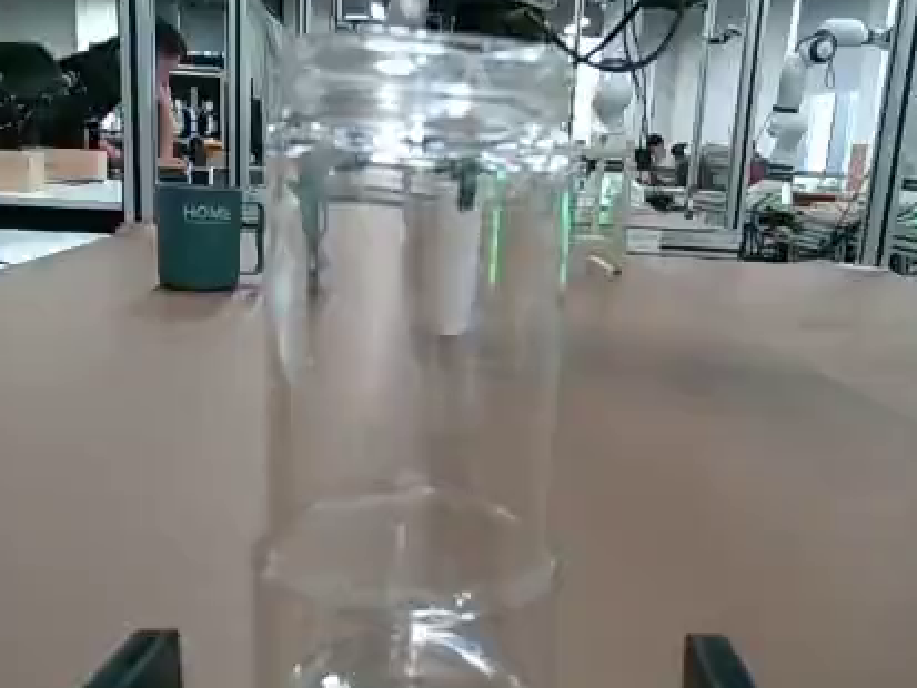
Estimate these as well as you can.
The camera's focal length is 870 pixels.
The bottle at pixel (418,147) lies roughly 9cm from the fingertips.
